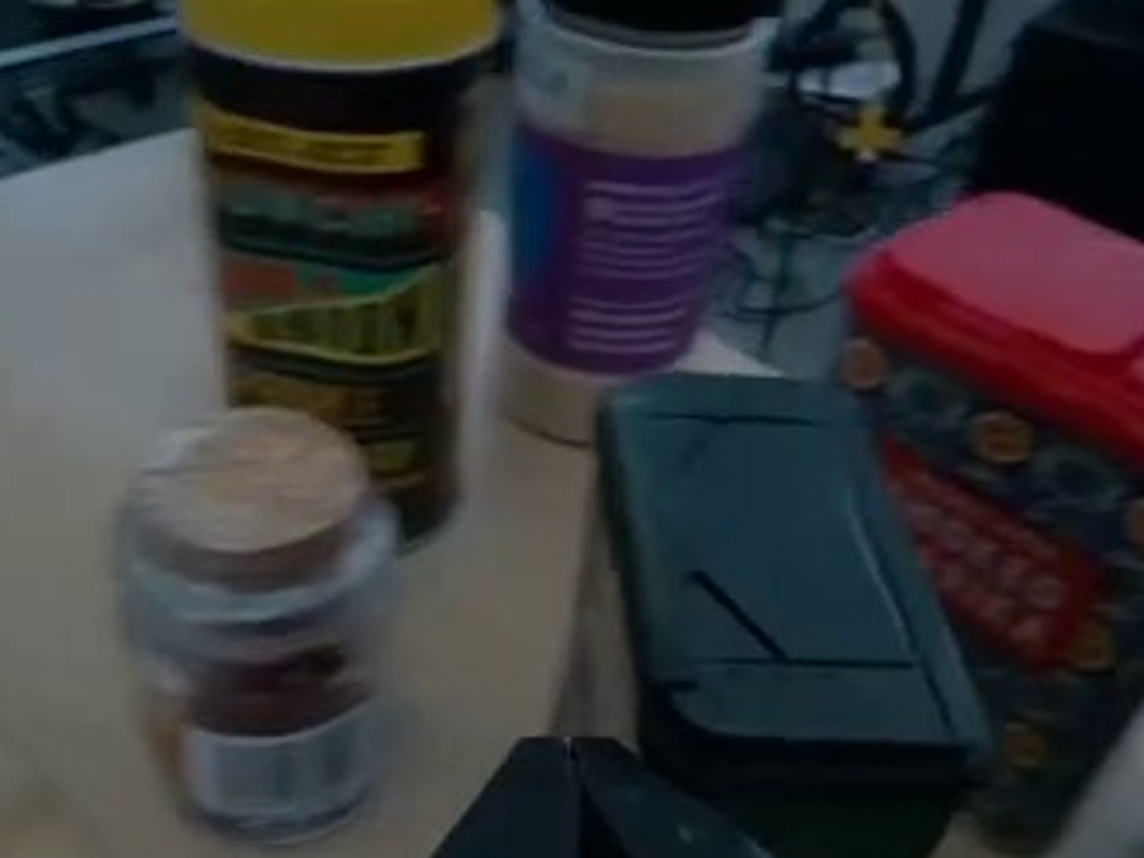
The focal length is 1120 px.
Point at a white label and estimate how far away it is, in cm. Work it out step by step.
Location: (264, 776)
Edge pixels: (190, 782), (375, 753)
Size in the image = sqrt((375 - 190)^2 + (782 - 753)^2) = 187 px
Physical size: about 2.7 cm
Depth = focal length * physical size / size in the image = 1120 * 2.7 / 187 = 16.2 cm
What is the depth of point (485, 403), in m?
0.26
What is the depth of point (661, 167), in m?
0.21
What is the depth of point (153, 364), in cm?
26.8
